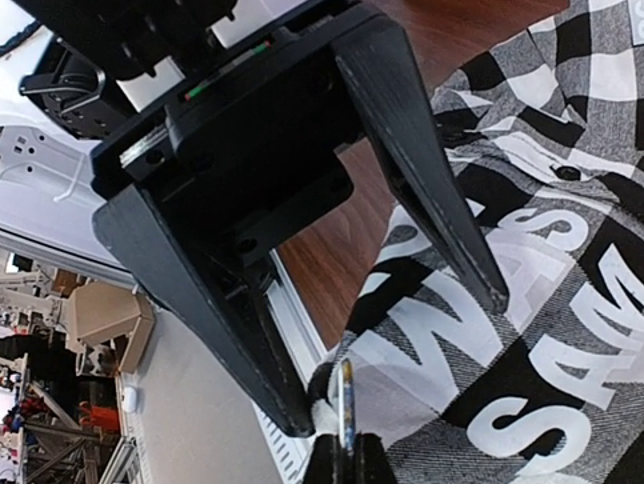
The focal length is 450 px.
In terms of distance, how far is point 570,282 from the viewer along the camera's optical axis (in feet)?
0.51

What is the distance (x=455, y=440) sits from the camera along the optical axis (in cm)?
12.3

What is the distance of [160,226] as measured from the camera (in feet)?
0.37

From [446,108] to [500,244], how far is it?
190 mm

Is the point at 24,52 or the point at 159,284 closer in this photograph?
the point at 159,284

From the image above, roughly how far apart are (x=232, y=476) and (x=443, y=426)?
1.436ft

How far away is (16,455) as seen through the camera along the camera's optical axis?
8.275 ft

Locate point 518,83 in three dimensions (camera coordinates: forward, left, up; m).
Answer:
(0.316, -0.153, 0.123)

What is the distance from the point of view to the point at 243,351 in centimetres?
10.7

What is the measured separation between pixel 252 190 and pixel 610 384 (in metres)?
0.14

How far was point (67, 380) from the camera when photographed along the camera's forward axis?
9.770 feet

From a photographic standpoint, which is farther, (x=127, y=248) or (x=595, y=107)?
(x=595, y=107)

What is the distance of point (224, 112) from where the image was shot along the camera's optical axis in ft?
0.39

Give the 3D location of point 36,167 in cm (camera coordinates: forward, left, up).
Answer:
(38.6, 28.5, 6.9)

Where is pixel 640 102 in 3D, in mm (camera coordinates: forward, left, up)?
(230, -204, 87)

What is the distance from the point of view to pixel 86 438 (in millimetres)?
2788

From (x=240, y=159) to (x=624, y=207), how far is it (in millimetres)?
172

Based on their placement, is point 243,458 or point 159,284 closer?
point 159,284

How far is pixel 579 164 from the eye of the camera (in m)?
0.24

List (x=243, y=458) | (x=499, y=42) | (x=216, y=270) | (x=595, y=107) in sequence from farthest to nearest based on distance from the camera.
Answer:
(x=243, y=458) > (x=499, y=42) > (x=595, y=107) > (x=216, y=270)

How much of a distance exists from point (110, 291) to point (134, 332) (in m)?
0.11

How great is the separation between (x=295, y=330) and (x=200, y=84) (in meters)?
0.37

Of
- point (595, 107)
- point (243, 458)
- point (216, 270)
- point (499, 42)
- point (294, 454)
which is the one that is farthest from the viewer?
point (243, 458)
